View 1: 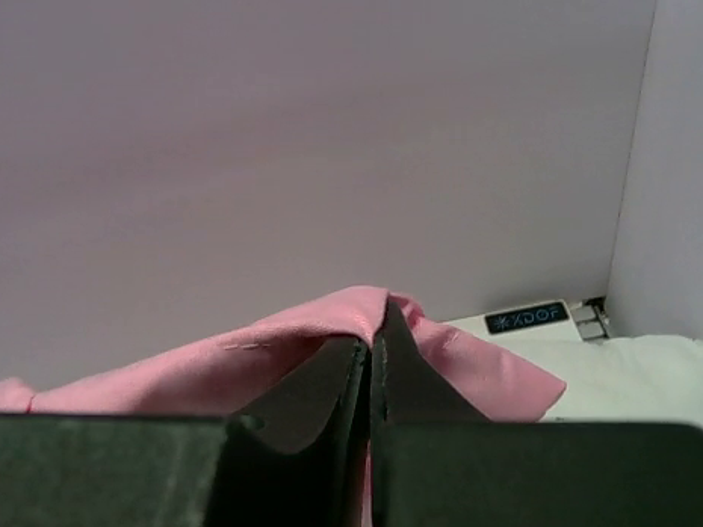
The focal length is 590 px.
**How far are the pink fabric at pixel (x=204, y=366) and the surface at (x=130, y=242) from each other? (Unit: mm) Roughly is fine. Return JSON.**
{"estimate_mm": 551}

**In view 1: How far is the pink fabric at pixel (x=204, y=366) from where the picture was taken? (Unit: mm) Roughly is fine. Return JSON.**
{"estimate_mm": 153}

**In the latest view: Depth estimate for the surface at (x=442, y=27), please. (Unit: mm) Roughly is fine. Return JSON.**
{"estimate_mm": 522}

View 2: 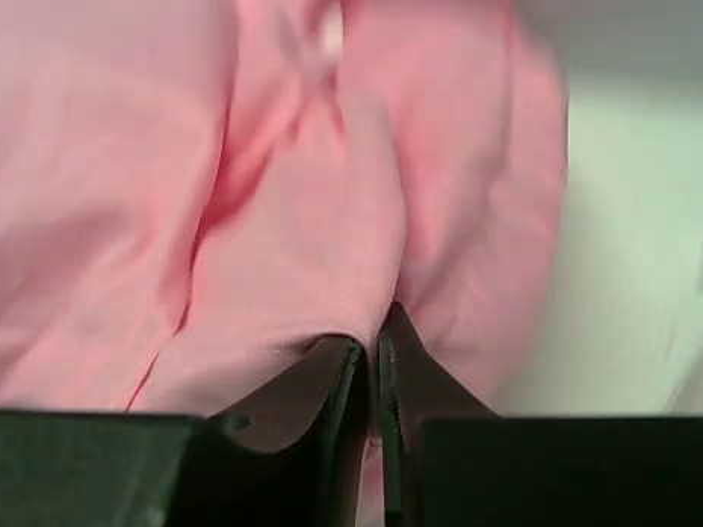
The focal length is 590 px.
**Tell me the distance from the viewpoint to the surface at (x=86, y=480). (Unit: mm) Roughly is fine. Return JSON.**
{"estimate_mm": 32}

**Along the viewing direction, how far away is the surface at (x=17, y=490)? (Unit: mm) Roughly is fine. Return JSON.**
{"estimate_mm": 32}

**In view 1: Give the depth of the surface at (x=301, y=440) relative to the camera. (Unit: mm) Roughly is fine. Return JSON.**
{"estimate_mm": 68}

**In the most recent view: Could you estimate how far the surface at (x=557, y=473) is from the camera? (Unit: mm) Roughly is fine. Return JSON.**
{"estimate_mm": 30}

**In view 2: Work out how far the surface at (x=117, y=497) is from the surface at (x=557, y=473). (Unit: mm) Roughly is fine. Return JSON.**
{"estimate_mm": 23}

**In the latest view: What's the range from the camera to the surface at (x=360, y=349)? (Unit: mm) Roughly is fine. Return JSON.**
{"estimate_mm": 114}

